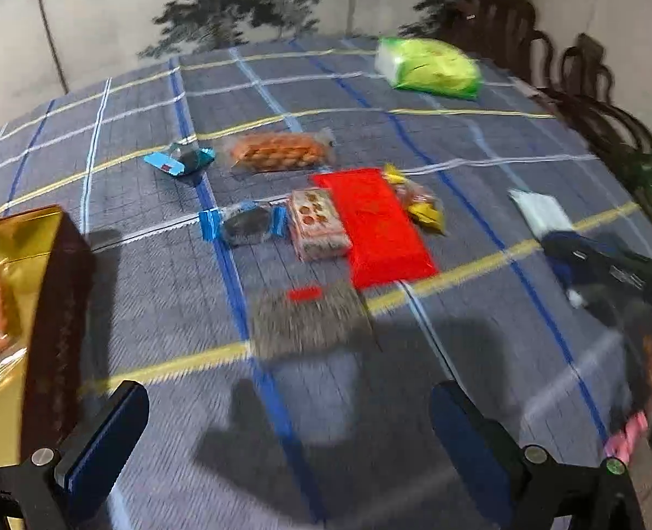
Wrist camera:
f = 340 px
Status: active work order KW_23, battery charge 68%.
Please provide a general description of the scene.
Several colourful packets are spread out on a surface covered with a blue-grey checked cloth. A box with a yellow interior stands at the left edge, and dark chairs are visible in the upper right. Two dark gripper jaws enter the view from the bottom.
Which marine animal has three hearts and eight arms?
The octopus
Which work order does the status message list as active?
Work order KW_23
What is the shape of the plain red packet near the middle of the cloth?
The plain red packet is roughly rectangular and elongated.
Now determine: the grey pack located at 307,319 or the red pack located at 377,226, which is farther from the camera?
The red pack is the farther one.
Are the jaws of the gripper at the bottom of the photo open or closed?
The gripper jaws are open, with a wide gap between them.
